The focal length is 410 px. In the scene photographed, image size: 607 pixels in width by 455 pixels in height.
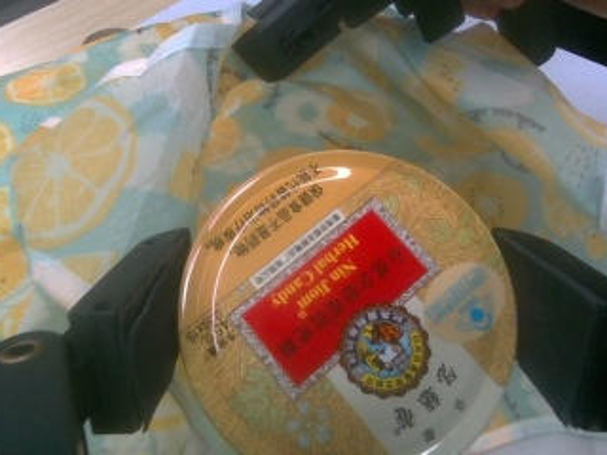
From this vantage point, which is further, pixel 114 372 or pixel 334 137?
pixel 334 137

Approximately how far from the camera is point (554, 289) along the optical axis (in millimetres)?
74

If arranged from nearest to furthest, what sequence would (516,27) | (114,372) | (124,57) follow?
(114,372) → (516,27) → (124,57)

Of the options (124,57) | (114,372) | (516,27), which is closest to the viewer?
(114,372)

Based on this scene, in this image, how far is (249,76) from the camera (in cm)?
17.9

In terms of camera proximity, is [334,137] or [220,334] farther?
[334,137]

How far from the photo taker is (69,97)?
0.275 metres

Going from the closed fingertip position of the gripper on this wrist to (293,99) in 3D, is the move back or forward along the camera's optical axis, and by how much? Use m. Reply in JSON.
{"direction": "forward", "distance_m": 0.071}

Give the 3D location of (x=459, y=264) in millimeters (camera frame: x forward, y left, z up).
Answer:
(81, -31, -7)

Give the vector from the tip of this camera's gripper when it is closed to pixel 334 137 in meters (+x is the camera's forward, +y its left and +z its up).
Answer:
(0.075, -0.006, 0.049)

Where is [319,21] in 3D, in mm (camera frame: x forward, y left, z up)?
(159, -6, 79)

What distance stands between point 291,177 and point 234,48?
0.112 meters

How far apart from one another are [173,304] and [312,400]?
32 mm

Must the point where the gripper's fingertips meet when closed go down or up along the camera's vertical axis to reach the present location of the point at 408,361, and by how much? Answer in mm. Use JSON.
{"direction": "down", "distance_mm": 17}

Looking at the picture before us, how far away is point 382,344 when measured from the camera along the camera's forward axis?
76mm

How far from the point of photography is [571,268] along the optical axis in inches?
2.97

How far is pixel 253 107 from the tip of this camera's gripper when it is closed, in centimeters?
9.8

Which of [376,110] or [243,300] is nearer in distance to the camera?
[243,300]

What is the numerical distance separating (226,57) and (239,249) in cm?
12.3

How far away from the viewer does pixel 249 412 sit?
2.87 inches

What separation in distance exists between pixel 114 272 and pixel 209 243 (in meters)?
0.018

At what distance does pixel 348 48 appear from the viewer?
0.177 meters

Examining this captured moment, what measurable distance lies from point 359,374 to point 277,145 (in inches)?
5.11

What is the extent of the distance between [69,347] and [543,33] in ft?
0.705

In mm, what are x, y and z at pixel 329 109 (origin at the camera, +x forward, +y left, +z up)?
(187, -12, 54)

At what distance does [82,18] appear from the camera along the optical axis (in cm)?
36.9

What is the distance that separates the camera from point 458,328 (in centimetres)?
7.8
